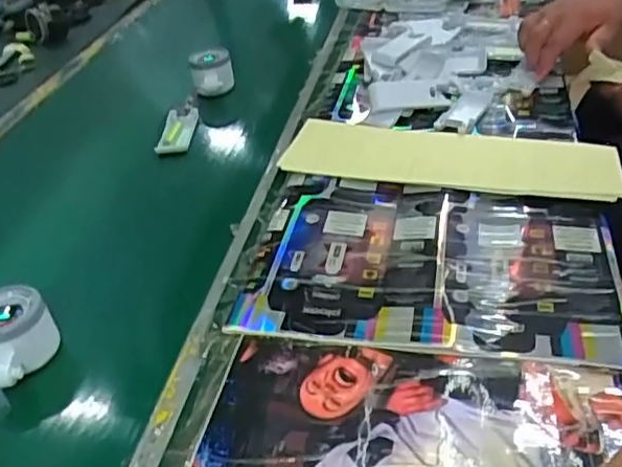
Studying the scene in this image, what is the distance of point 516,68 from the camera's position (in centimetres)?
81.3

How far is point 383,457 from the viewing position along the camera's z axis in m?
0.411

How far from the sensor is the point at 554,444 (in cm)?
40.4

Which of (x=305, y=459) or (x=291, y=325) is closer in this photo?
(x=305, y=459)

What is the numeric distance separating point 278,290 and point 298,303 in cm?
2.5

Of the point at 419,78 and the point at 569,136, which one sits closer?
the point at 569,136

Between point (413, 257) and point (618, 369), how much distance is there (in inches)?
7.51

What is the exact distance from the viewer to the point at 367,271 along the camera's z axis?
557 millimetres

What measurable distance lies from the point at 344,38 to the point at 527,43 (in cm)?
34.2

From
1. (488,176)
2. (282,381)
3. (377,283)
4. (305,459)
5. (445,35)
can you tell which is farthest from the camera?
(445,35)

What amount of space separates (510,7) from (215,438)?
0.862 meters

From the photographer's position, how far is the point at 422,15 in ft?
3.346

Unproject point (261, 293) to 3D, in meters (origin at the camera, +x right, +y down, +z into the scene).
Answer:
(-0.043, 0.052, 0.543)

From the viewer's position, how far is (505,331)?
0.484 meters

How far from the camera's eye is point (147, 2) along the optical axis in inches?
56.92

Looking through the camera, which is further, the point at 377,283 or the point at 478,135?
the point at 478,135

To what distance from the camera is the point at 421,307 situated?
0.508 metres

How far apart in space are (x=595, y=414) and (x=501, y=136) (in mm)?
375

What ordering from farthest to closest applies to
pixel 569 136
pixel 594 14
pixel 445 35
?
pixel 445 35
pixel 594 14
pixel 569 136

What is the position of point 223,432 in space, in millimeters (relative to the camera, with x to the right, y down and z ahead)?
(-61, 140, 438)

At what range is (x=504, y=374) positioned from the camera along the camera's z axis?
1.481 feet

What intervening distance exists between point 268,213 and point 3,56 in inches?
30.39

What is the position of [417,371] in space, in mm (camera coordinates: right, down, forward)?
(80, 103, 464)
